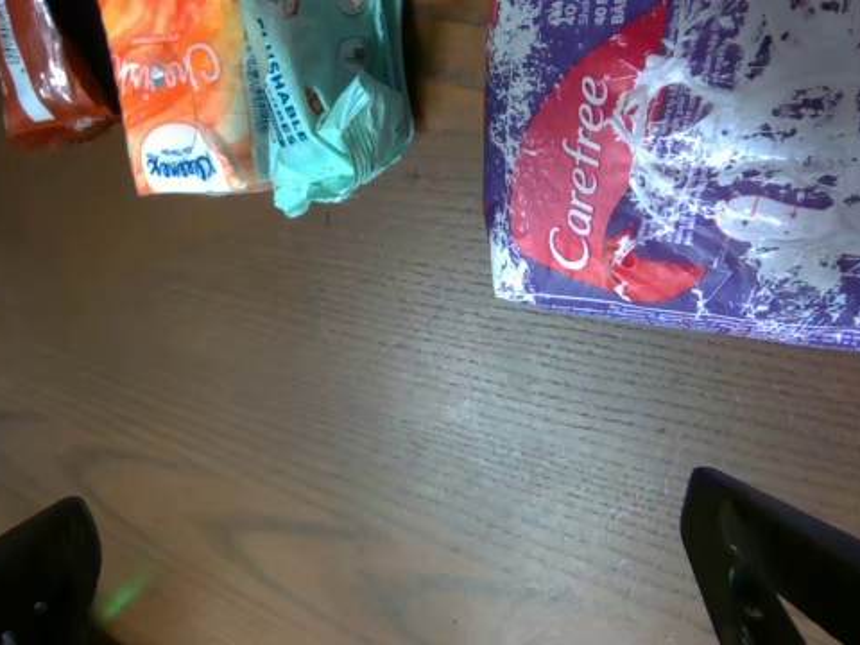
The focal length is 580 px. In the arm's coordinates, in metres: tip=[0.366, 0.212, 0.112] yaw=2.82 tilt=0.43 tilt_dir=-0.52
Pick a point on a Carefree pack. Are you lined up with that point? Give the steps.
Carefree pack: at (739, 162)
Going straight down, the gripper lands at: (520, 314)
Error right in the image ≈ 0.047 m
Error up in the image ≈ 0.057 m
Image right, in the arm's axes = (cos(yaw), sin(yaw)) = (cos(2.82), sin(2.82)) = (-0.949, 0.316)
Image up, in the arm's axes = (-sin(yaw), cos(yaw)) = (-0.316, -0.949)
Move = error right × image right + error up × image up = 0.047 × (-0.949, 0.316) + 0.057 × (-0.316, -0.949) = (-0.063, -0.039) m
New position = tip + move = (0.366, 0.212) + (-0.063, -0.039) = (0.303, 0.173) m
Distance to move = √((-0.063)² + (-0.039)²) = 0.074 m
Lined up (within 0.02 m)? 0.074 ≥ 0.02, so no
